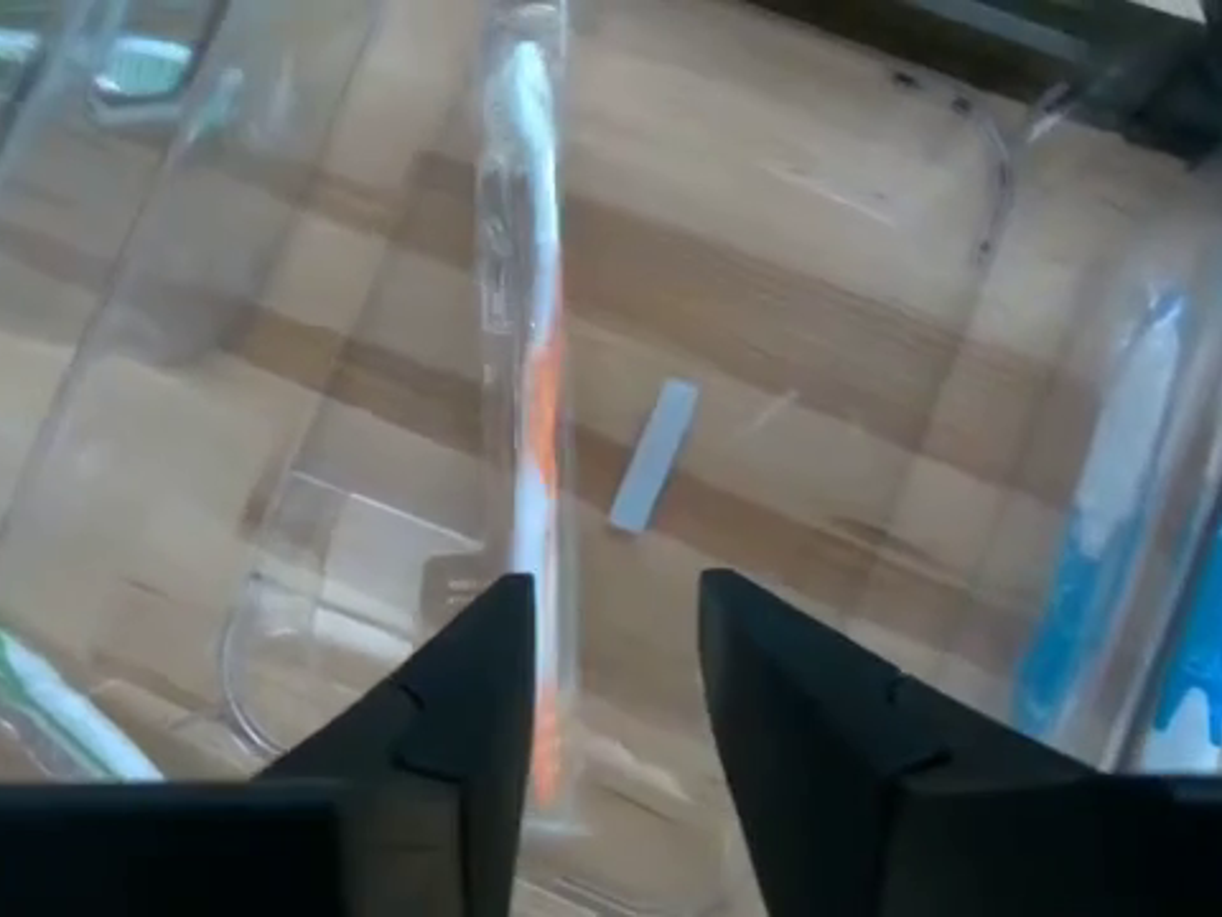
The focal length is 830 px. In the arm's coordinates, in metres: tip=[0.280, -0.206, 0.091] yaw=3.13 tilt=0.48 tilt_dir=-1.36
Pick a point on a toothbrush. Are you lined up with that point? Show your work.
Toothbrush: pixel (1103, 523)
Spot straight below the gripper: (638, 572)
Gap right in the image ≈ 0.111 m
Gap up in the image ≈ 0.012 m
Image right, in the arm's axes = (cos(yaw), sin(yaw)) = (cos(3.13), sin(3.13)) = (-1.000, 0.012)
Image up, in the arm's axes = (-sin(yaw), cos(yaw)) = (-0.012, -1.000)
Move = gap right · image right + gap up · image up = 0.111 · (-1.000, 0.012) + 0.012 · (-0.012, -1.000) = (-0.111, -0.011) m
Target = tip + move = (0.280, -0.206) + (-0.111, -0.011) = (0.169, -0.217) m
Length of the move = √((-0.111)² + (-0.011)²) = 0.112 m
Lined up (within 0.02 m)? 0.112 ≥ 0.02, so no
